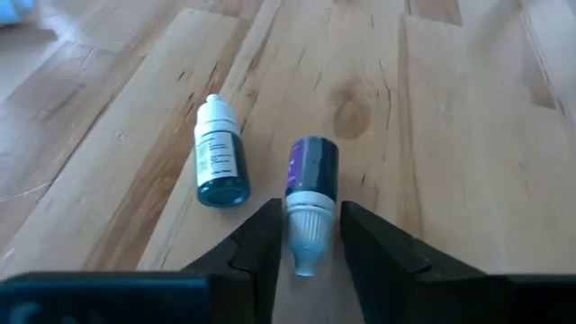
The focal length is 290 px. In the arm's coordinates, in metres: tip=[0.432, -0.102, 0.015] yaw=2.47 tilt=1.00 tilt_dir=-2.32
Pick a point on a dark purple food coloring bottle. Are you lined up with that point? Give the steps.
Dark purple food coloring bottle: at (312, 166)
Going straight down, the gripper lands at: (316, 215)
Offset right in the picture ≈ -0.003 m
Offset up in the picture ≈ 0.010 m
Picture right, in the arm's axes = (cos(yaw), sin(yaw)) = (cos(2.47), sin(2.47)) = (-0.783, 0.622)
Picture up, in the arm's axes = (-sin(yaw), cos(yaw)) = (-0.622, -0.783)
Move = offset right × picture right + offset up × picture up = -0.003 × (-0.783, 0.622) + 0.010 × (-0.622, -0.783) = (-0.004, -0.010) m
New position = tip + move = (0.432, -0.102) + (-0.004, -0.010) = (0.428, -0.112) m
Length of the move = √((-0.004)² + (-0.010)²) = 0.011 m
Lined up (within 0.02 m)? 0.011 < 0.02, so yes
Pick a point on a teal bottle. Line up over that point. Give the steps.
Teal bottle: at (220, 161)
Going straight down, the gripper lands at: (316, 215)
Offset right in the picture ≈ -0.036 m
Offset up in the picture ≈ 0.013 m
Picture right, in the arm's axes = (cos(yaw), sin(yaw)) = (cos(2.47), sin(2.47)) = (-0.783, 0.622)
Picture up, in the arm's axes = (-sin(yaw), cos(yaw)) = (-0.622, -0.783)
Move = offset right × picture right + offset up × picture up = -0.036 × (-0.783, 0.622) + 0.013 × (-0.622, -0.783) = (0.020, -0.033) m
New position = tip + move = (0.432, -0.102) + (0.020, -0.033) = (0.452, -0.135) m
Length of the move = √(0.020² + (-0.033)²) = 0.039 m
Lined up before moving (within 0.02 m)? 0.039 ≥ 0.02, so no
